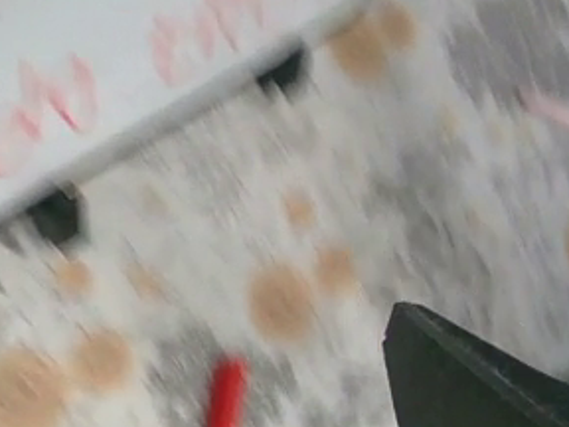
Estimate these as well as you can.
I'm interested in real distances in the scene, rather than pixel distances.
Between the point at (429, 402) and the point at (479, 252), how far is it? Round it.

17 in

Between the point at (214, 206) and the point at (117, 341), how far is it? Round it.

3 in

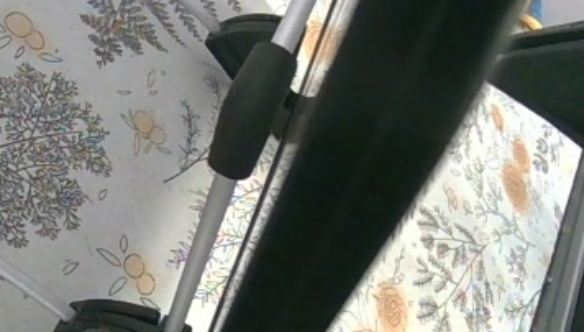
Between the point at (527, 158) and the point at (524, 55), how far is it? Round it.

13 in

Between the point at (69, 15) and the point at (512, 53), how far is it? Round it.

7 in

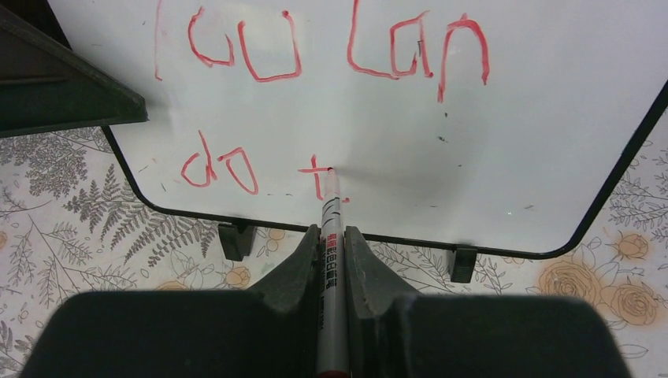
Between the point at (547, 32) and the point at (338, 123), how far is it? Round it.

4 in

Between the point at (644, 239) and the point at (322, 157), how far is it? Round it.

9 in

